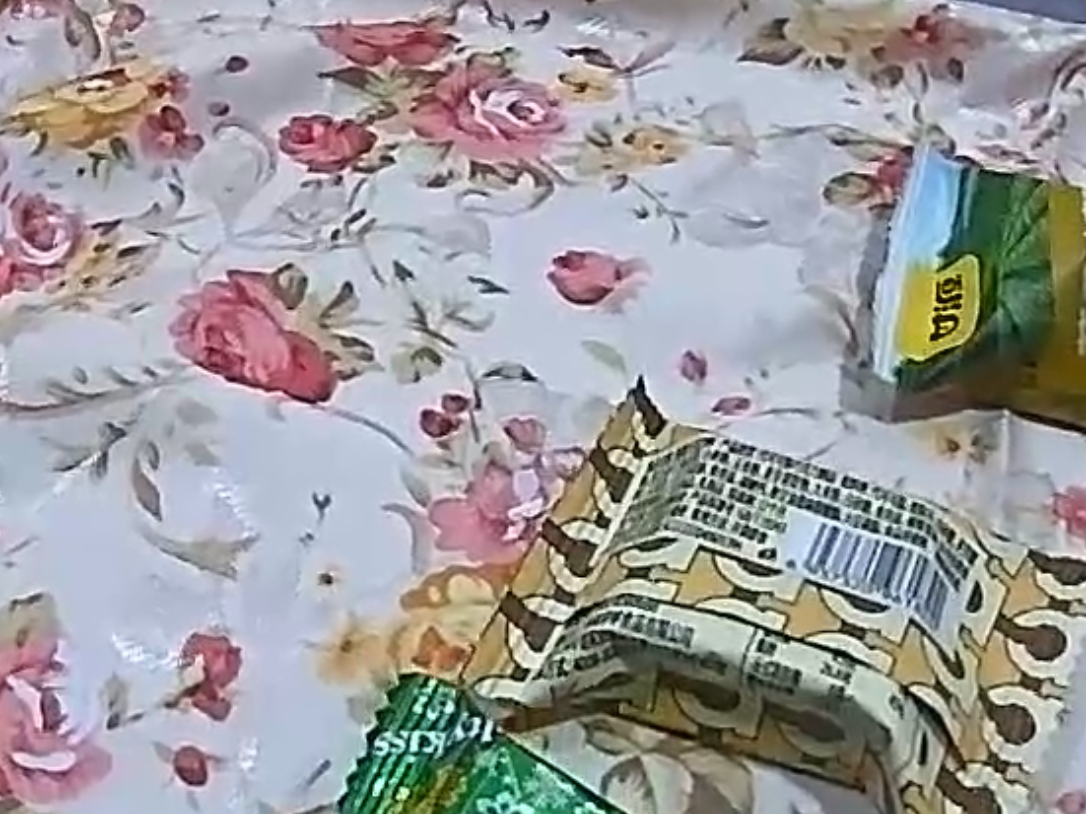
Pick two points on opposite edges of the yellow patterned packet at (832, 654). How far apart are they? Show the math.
Real span ≈ 7.0 cm
Opposite edges: (537, 539), (1049, 739)
Span in the image = √((1049 - 537)² + (739 - 539)²) = 550 px
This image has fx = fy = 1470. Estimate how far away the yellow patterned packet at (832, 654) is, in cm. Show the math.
Depth = focal length · real span / span in the image = 1470 · 7.0 / 550 = 18.7 cm
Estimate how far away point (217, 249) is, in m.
0.233
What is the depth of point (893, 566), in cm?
18.1
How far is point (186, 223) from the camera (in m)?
0.235
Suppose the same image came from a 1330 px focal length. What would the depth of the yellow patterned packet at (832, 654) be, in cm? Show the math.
Depth = focal length · real span / span in the image = 1330 · 7.0 / 550 = 16.9 cm
